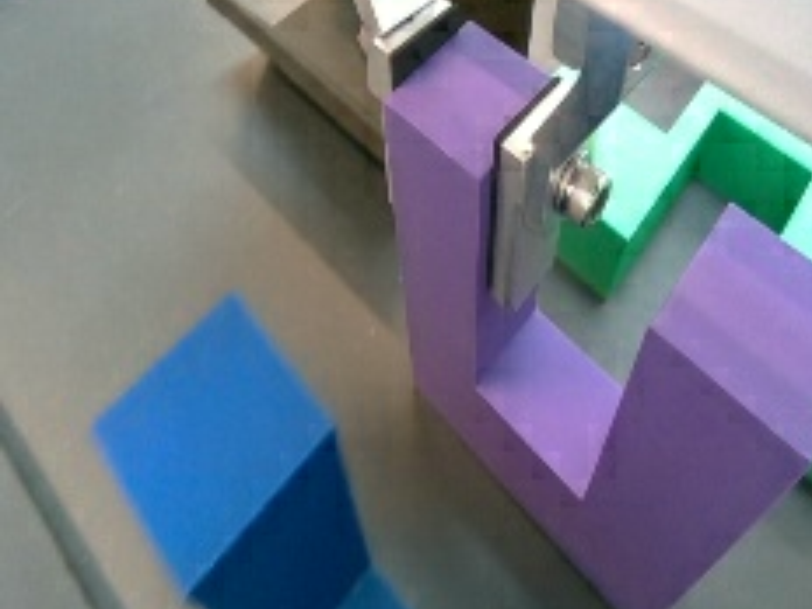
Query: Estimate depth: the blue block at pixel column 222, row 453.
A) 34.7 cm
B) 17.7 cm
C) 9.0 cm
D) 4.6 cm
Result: C
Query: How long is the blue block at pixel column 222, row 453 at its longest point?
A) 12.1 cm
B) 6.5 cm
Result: B
